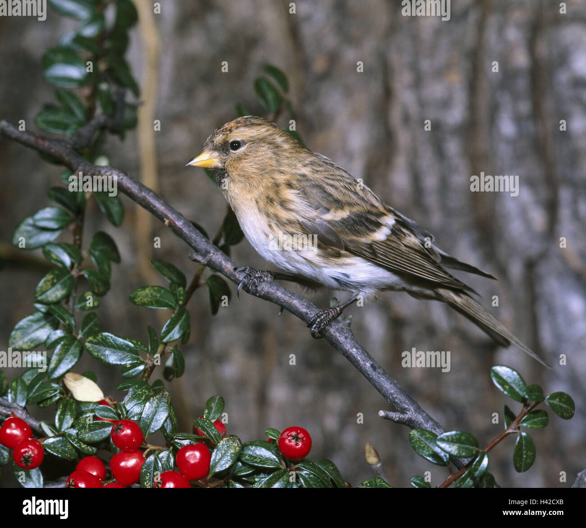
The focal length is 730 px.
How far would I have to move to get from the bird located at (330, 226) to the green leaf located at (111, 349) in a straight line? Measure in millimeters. 77mm
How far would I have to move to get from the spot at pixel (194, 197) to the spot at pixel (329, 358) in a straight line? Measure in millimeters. 87mm
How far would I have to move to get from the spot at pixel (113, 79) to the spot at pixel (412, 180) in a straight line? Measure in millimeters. 115mm
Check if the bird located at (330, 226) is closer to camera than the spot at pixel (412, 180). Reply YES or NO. YES
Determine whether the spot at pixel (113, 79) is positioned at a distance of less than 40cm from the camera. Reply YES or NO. YES
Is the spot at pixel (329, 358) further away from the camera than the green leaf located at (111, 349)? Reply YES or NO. YES
